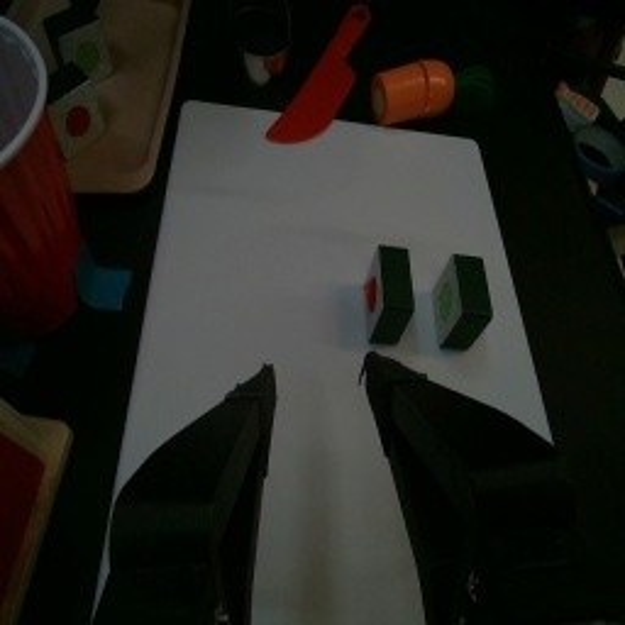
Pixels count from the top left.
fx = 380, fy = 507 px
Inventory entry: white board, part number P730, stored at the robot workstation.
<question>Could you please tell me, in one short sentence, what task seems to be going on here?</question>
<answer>A two-fingered gripper appears to be getting ready to handle small blocks on a white board.</answer>
<question>Say which is nearer to the lens: the orange toy at x=416, y=91 or point x=513, y=389.</question>
<answer>point x=513, y=389</answer>
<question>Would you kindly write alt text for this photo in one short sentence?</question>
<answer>A dim view past two black gripper fingers shows a white board with two upright blocks, surrounded by colourful items on a dark table.</answer>
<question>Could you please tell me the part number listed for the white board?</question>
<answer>It is P730.</answer>
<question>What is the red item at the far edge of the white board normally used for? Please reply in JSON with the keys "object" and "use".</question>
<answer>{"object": "red knife", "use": "cutting or pretend cutting of food"}</answer>
